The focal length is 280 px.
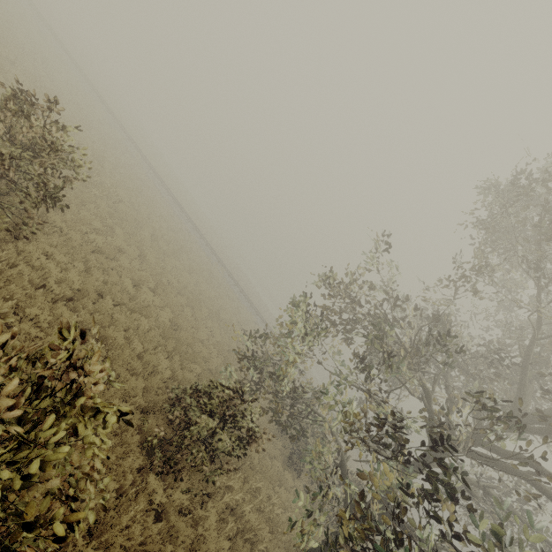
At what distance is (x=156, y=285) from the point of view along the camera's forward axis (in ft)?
42.3

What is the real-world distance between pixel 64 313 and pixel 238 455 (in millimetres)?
5668

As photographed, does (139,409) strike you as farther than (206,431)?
Yes

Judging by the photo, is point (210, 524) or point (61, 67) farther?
point (61, 67)

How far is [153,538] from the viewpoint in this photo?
18.1 ft

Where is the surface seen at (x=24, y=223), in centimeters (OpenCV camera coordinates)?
(-601, -126, 669)

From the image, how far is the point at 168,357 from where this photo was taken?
10.8 m

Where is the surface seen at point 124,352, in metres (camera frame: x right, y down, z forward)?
(-4.15, 2.09, 7.67)

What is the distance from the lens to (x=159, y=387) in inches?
343

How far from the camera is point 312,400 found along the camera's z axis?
39.7 feet

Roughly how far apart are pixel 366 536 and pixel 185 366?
8064mm

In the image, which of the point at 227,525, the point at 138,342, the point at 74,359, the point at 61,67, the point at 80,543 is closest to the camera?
the point at 74,359

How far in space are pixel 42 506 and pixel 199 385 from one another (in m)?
5.95

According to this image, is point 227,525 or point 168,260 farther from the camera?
point 168,260

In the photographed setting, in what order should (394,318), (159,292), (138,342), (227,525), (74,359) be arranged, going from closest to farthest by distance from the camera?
(74,359) → (227,525) → (138,342) → (394,318) → (159,292)

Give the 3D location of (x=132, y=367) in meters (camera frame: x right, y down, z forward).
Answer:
(-4.25, 2.70, 8.29)

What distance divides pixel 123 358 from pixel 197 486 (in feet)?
12.2

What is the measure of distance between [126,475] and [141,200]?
61.3ft

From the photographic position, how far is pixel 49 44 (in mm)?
25075

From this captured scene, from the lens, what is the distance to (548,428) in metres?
8.00
